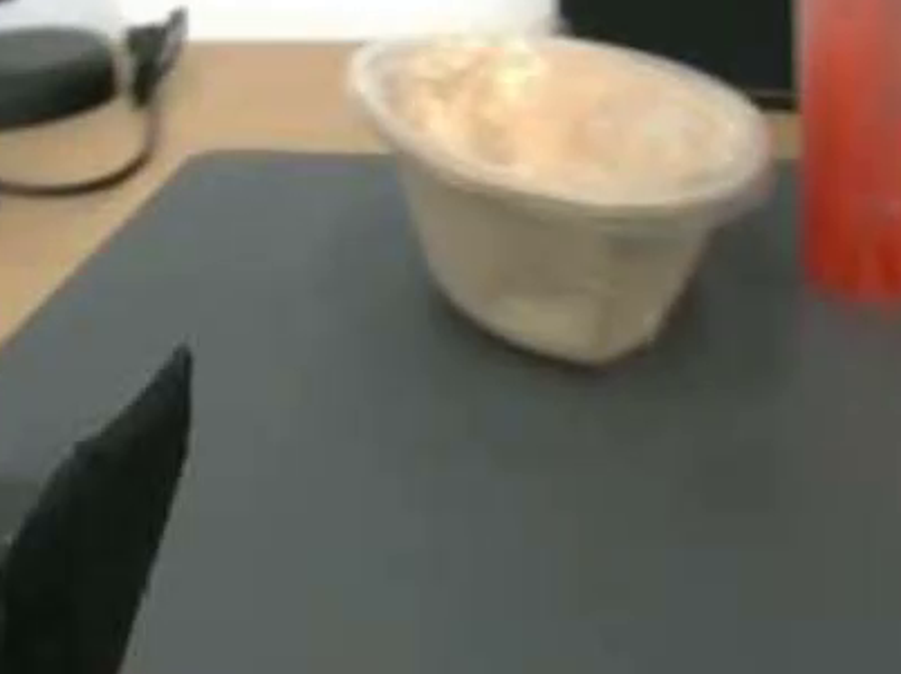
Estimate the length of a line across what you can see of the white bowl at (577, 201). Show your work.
Real size ~ 13.5 cm
Opposite edges: (406, 201), (751, 201)
Size in pixels = 751 - 406 = 345 px
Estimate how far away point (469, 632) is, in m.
0.309
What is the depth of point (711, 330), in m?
0.453
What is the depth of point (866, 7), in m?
0.419
